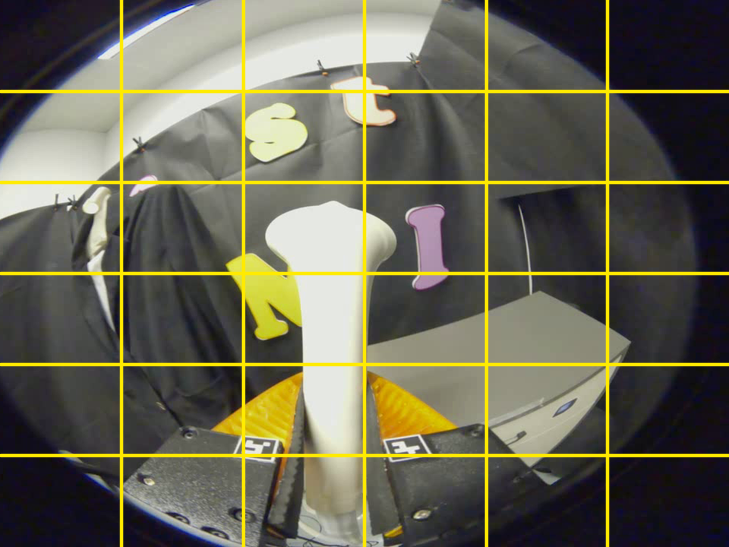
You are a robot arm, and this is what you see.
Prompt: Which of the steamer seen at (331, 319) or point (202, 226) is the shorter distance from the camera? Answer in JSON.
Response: {"answer": "steamer seen at (331, 319)"}

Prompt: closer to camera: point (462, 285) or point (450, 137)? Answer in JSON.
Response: {"answer": "point (450, 137)"}

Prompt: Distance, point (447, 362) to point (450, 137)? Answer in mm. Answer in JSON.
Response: {"answer_mm": 722}

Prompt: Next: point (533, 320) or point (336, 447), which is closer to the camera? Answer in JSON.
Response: {"answer": "point (336, 447)"}

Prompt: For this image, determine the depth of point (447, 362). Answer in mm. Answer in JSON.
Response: {"answer_mm": 342}

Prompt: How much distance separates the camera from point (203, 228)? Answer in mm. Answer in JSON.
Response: {"answer_mm": 350}

